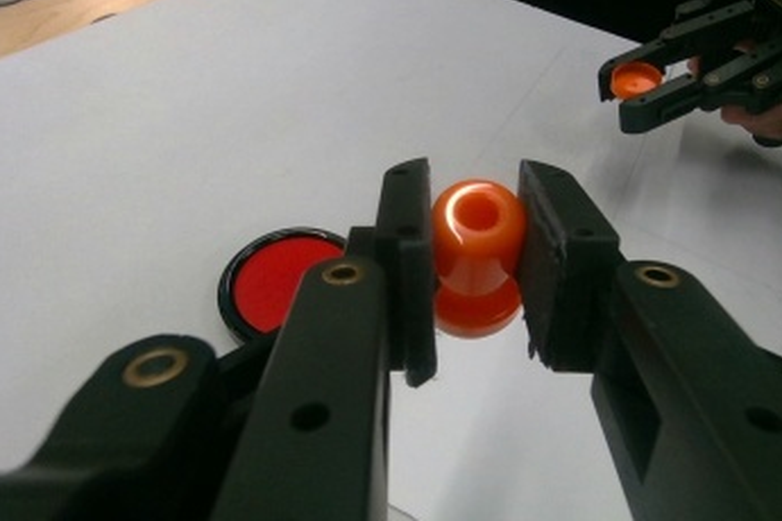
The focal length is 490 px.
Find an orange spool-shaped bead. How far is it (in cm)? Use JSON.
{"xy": [477, 209], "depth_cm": 10.2}
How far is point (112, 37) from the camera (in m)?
0.345
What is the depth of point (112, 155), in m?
0.270
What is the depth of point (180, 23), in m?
0.369
